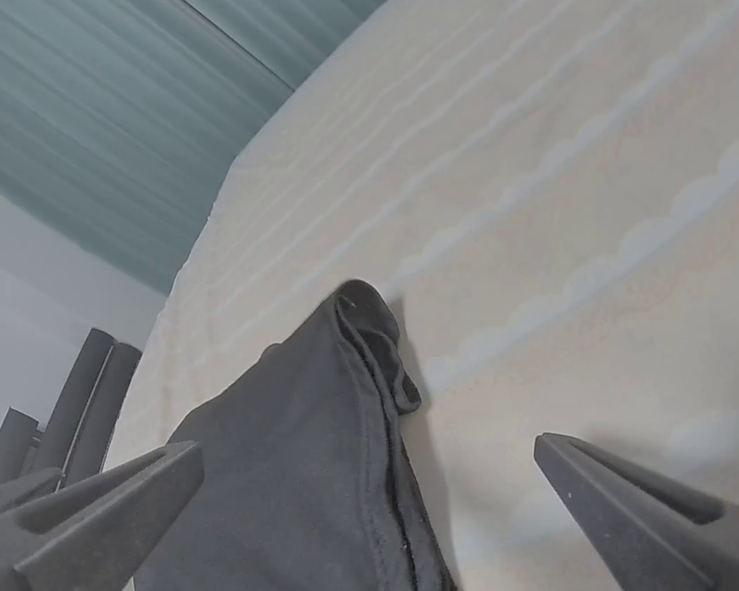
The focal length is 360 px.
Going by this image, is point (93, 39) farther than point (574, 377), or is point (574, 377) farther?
point (93, 39)

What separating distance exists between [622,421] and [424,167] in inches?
8.79

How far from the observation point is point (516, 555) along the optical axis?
109 millimetres

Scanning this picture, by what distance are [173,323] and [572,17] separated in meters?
0.73

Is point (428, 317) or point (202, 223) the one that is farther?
point (202, 223)

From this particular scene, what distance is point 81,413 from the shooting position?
159.4 centimetres

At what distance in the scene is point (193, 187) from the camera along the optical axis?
175.1cm

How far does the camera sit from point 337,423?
0.595ft

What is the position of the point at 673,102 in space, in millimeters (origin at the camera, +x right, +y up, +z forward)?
(155, 94, 136)

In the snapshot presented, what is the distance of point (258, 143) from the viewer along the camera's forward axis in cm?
109.5

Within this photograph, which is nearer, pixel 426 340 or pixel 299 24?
pixel 426 340

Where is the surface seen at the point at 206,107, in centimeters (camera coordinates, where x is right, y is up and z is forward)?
(-75.2, 85.4, 145.3)

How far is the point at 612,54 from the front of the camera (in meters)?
0.18

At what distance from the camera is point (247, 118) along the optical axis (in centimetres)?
151.2

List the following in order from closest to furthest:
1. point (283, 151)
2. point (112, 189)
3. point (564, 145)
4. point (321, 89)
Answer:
point (564, 145) < point (283, 151) < point (321, 89) < point (112, 189)

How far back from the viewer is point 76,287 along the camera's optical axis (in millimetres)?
1816

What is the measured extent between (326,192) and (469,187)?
21.3cm

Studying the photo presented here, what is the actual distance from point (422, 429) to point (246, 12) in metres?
1.65

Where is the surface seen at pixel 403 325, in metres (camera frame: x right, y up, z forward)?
(0.020, -0.017, 0.209)

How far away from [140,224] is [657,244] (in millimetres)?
2306

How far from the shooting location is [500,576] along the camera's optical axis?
0.353ft

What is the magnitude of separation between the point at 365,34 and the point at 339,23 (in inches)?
23.71

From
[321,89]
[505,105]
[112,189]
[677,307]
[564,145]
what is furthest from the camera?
[112,189]
